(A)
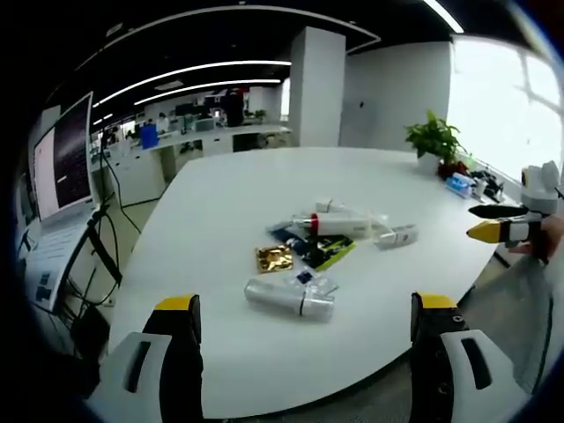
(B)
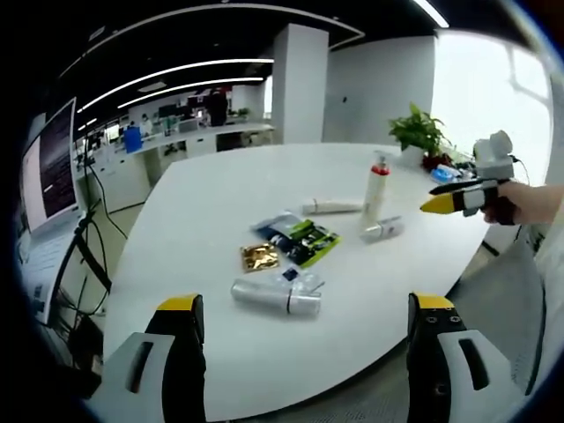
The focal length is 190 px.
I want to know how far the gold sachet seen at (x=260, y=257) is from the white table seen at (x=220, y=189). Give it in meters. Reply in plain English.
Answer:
About 0.335 metres, straight-line.
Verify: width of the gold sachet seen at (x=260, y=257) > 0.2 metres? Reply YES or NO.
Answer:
NO
